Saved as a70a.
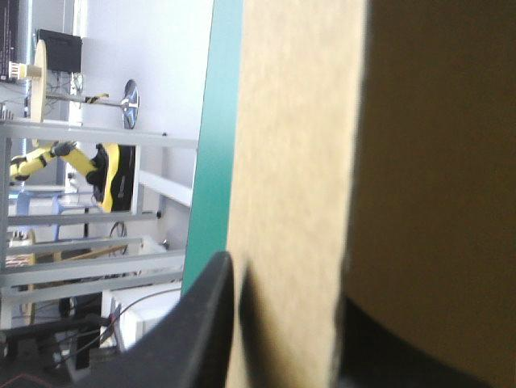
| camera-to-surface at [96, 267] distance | 64.5 inches |
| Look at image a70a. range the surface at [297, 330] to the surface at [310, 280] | 0.4 inches |
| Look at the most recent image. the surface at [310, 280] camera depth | 2.6 inches |
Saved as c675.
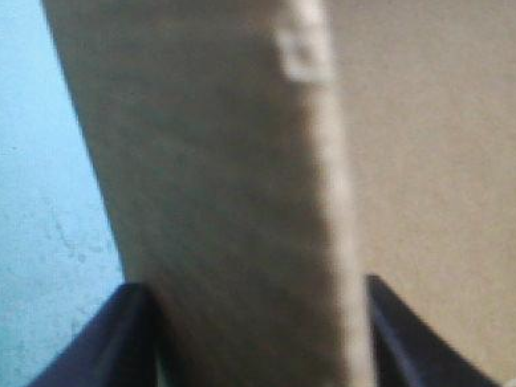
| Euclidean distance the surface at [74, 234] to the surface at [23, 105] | 4.8 inches |
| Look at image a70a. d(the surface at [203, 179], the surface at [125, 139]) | 53.3 inches |
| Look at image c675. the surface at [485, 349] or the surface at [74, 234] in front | the surface at [485, 349] |
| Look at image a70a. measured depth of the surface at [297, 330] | 2.7 inches |
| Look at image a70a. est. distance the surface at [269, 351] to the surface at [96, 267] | 67.7 inches |
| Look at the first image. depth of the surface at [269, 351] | 3.3 inches |
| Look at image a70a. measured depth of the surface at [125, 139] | 72.4 inches |
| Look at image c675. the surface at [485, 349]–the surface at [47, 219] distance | 13.1 inches |
